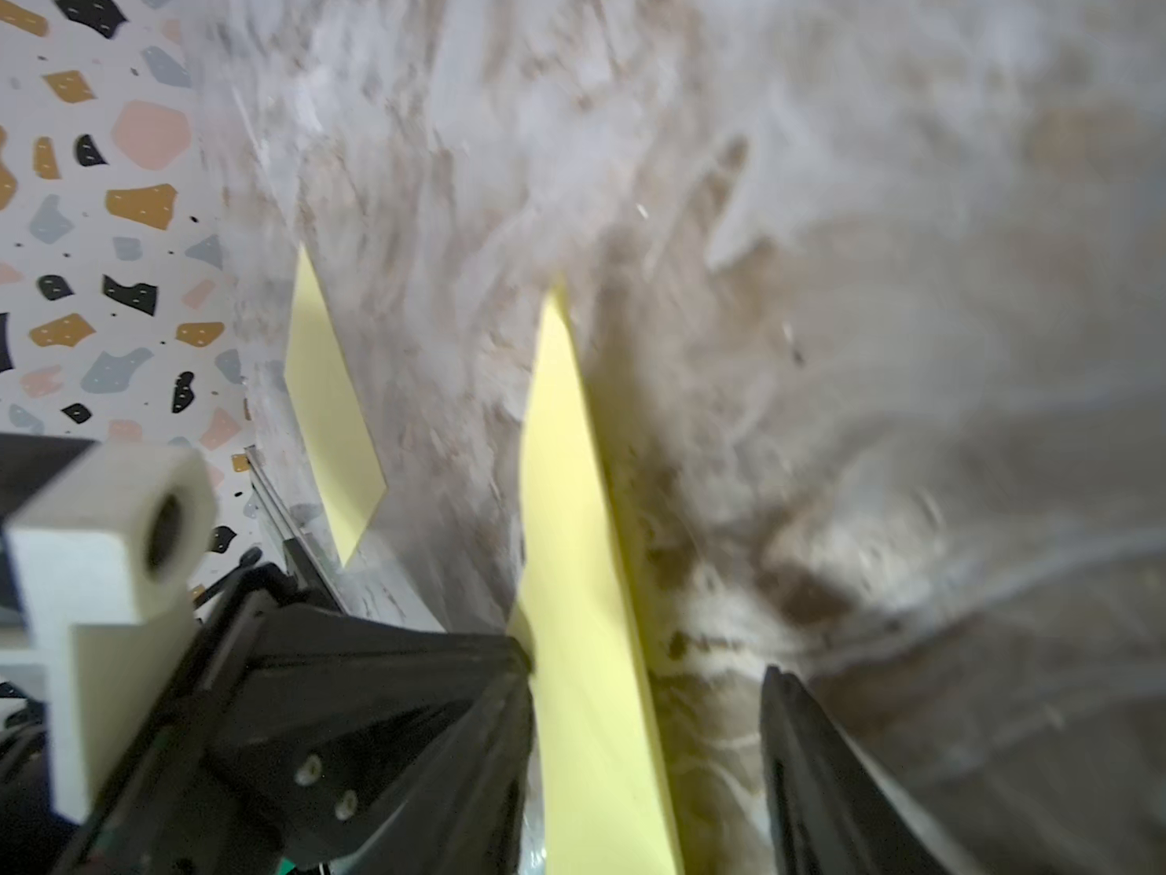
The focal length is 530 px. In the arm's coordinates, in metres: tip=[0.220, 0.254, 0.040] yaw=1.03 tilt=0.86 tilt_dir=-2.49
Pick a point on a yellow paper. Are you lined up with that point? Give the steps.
Yellow paper: pixel (335, 434)
Where the gripper would land if lowered straight down: (734, 644)
Error right in the picture ≈ -0.290 m
Error up in the picture ≈ -0.010 m (measured in the arm's xy plane; from this camera angle, the point appears above the landing spot)
Picture right, in the arm's axes = (cos(yaw), sin(yaw)) = (cos(1.03), sin(1.03)) = (0.515, 0.857)
Picture up, in the arm's axes = (-sin(yaw), cos(yaw)) = (-0.857, 0.515)
Move = error right × picture right + error up × picture up = -0.290 × (0.515, 0.857) + (-0.010) × (-0.857, 0.515) = (-0.141, -0.254) m
New position = tip + move = (0.220, 0.254) + (-0.141, -0.254) = (0.079, 0.000) m
Distance to move = √((-0.141)² + (-0.254)²) = 0.291 m
Lined up (within 0.02 m)? 0.291 ≥ 0.02, so no
